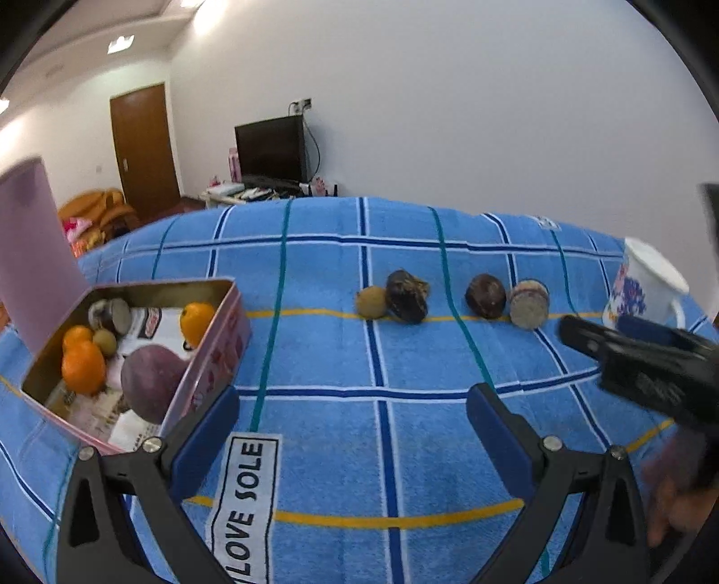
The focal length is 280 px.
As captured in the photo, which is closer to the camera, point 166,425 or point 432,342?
point 166,425

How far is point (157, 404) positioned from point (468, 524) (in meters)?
0.181

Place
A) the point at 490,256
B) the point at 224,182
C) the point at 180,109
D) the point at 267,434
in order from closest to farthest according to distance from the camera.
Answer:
1. the point at 267,434
2. the point at 490,256
3. the point at 224,182
4. the point at 180,109

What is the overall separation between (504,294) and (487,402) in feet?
0.540

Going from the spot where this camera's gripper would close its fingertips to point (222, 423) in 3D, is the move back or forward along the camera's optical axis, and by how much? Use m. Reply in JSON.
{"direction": "back", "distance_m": 0.044}

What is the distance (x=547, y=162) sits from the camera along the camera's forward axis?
775mm

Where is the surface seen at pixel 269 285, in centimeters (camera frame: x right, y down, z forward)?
(-7.7, -2.1, 24.8)

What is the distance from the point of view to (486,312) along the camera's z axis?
21.9 centimetres

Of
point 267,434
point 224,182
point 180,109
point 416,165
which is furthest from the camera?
point 180,109

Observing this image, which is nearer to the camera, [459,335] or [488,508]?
[488,508]

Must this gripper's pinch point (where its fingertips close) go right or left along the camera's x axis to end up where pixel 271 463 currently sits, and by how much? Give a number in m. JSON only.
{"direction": "left", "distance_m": 0.044}

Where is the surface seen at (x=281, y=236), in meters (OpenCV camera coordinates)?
(-0.070, -0.070, 0.262)

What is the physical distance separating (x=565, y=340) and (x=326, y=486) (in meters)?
0.160

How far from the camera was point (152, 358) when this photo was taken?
0.130 m

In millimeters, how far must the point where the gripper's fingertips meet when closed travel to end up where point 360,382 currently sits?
46

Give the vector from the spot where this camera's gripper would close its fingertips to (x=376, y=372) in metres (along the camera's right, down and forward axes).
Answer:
(0.016, 0.009, 0.050)

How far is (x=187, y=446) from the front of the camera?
0.205 ft

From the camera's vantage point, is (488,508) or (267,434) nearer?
(488,508)

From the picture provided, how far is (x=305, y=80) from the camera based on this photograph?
125.9cm

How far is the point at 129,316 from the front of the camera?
0.693ft

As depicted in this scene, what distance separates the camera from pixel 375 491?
0.382 feet

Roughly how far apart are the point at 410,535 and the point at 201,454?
10.2 cm

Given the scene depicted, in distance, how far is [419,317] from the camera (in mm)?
213

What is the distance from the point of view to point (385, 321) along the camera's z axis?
0.734 feet

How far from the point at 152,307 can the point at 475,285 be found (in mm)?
306

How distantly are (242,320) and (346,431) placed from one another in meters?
0.114

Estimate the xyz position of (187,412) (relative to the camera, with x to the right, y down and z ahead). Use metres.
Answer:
(-0.085, 0.054, 0.116)
